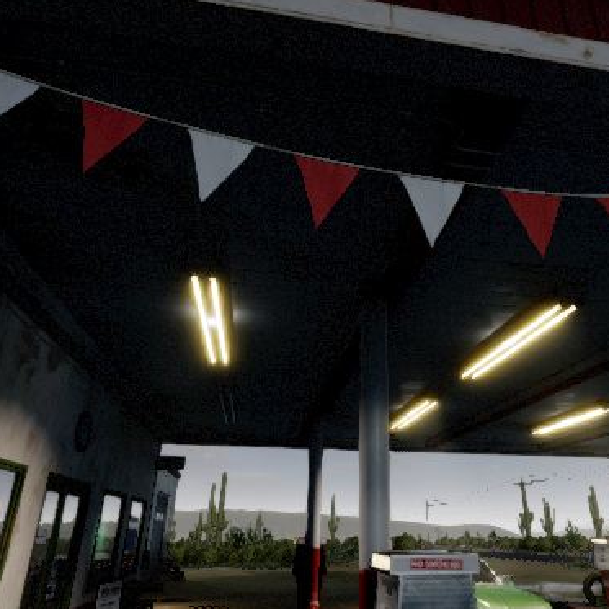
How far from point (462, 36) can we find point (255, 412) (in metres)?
10.2

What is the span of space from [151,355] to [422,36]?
6.70m

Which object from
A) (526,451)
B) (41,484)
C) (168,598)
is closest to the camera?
(41,484)

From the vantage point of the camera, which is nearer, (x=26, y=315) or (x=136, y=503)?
(x=26, y=315)

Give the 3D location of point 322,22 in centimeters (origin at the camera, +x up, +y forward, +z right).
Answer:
(128, 238, 9)

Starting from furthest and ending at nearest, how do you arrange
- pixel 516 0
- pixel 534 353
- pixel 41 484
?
pixel 534 353, pixel 41 484, pixel 516 0

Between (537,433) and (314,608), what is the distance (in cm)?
699

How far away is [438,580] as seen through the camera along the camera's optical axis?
3.47 metres

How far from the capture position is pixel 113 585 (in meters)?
8.83

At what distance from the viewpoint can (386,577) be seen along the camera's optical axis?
12.6 feet

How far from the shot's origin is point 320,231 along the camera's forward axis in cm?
460

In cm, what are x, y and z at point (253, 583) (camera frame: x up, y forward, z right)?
(-1162, 2197, -199)

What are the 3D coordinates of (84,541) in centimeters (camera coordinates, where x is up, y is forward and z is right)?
(-369, 851, -337)

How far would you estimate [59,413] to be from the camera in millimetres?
7104

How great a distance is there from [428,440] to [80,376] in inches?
391

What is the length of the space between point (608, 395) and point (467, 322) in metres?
5.18

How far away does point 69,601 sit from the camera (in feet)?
26.3

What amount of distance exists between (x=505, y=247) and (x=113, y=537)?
9444 mm

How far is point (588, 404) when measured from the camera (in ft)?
33.3

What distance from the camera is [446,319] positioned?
20.8ft

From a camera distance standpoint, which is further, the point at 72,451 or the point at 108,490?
the point at 108,490

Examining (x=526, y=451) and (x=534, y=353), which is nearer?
(x=534, y=353)

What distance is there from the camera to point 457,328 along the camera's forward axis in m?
6.62
